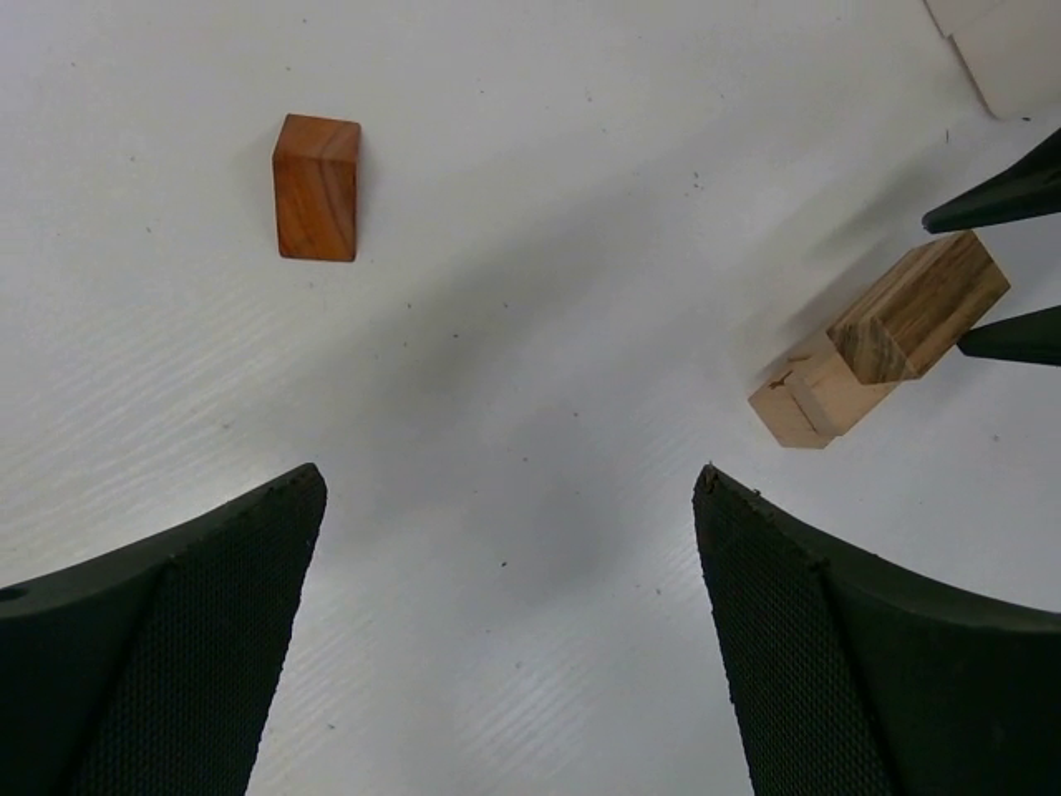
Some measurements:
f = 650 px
**Do you know how wide the reddish-brown wooden block at column 315, row 156 is?**
0.029 m.

**From the image, estimate how long the reddish-brown wooden block at column 315, row 156 really is.**
0.056 m.

**How far away does the reddish-brown wooden block at column 315, row 156 sit from the point where this was shot?**
0.236 m.

